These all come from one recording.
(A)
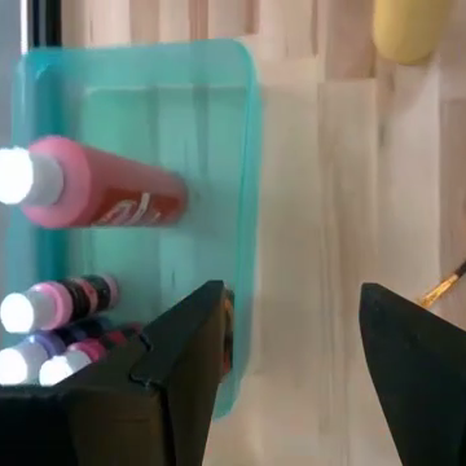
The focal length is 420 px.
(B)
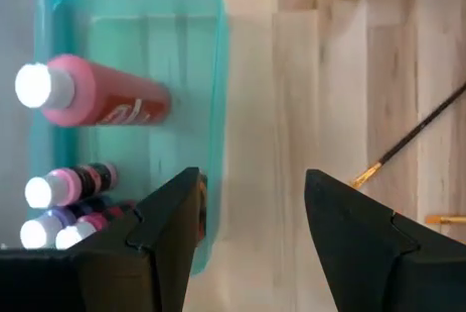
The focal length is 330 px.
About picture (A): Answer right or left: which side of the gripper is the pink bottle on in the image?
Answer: left
